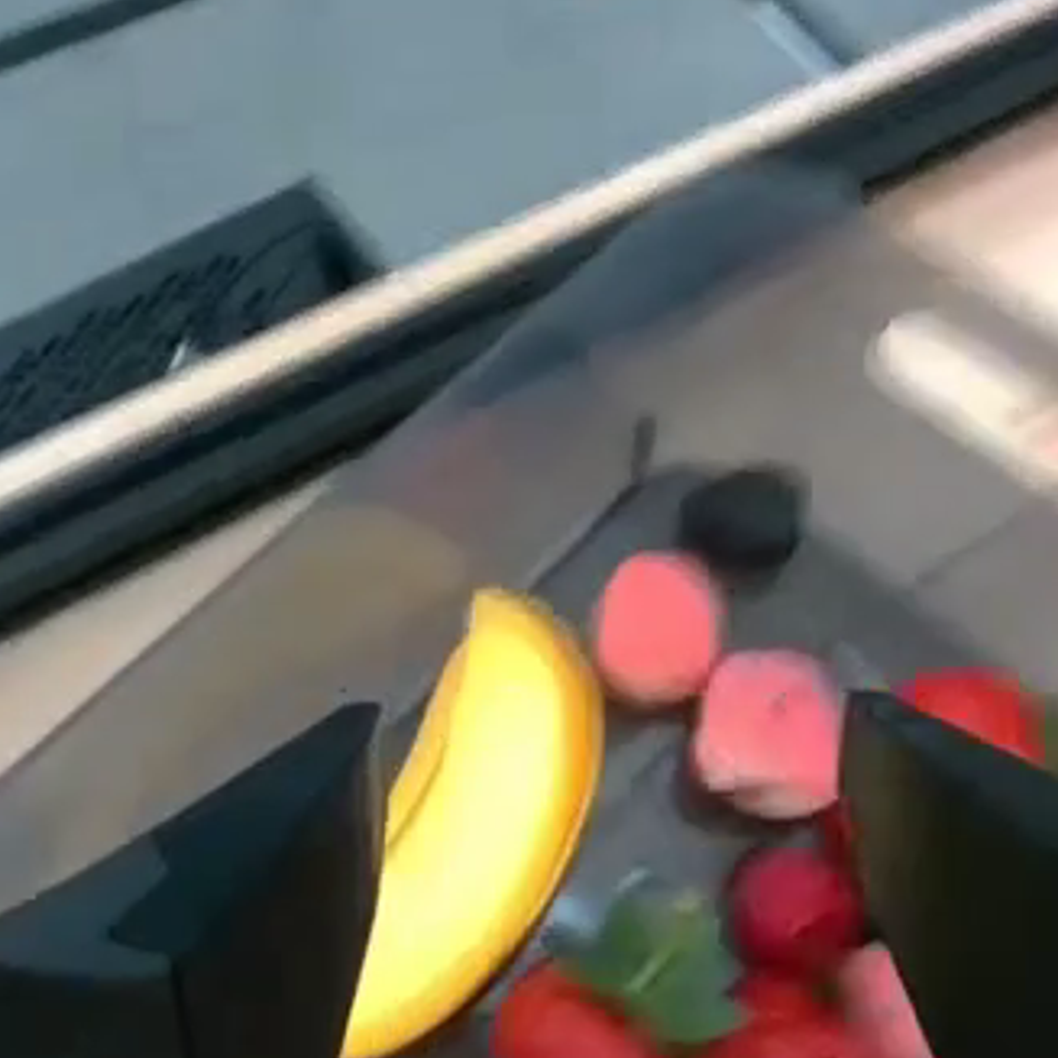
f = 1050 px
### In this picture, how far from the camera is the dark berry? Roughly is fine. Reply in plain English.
Somewhere near 23 centimetres.

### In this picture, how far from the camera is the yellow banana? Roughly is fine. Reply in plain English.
Somewhere near 18 centimetres.

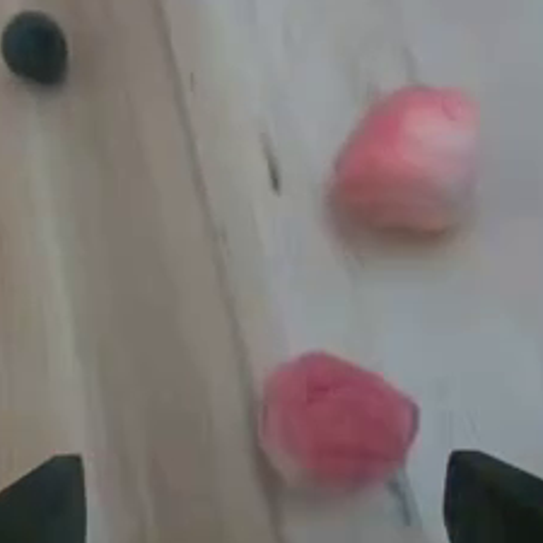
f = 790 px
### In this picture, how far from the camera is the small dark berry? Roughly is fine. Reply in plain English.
Somewhere near 18 centimetres.

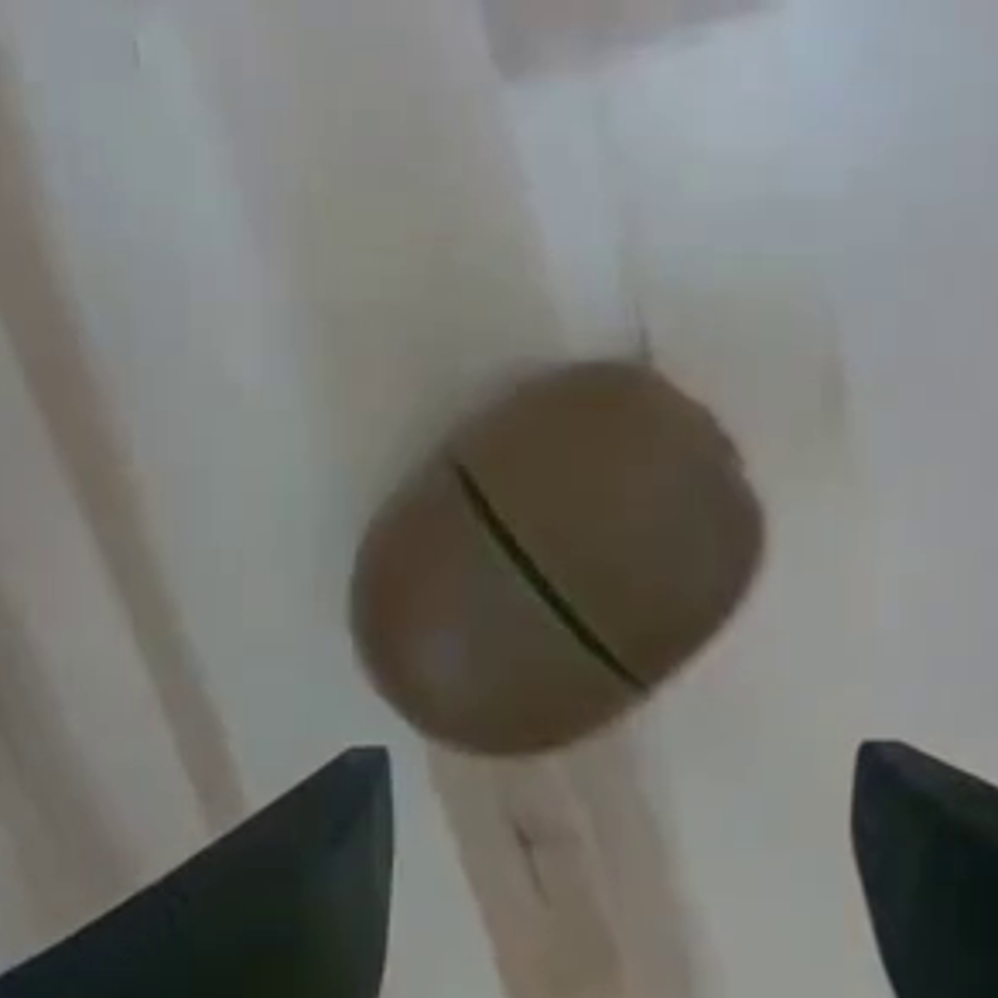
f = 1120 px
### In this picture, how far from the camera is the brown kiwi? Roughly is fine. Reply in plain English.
Somewhere near 15 centimetres.

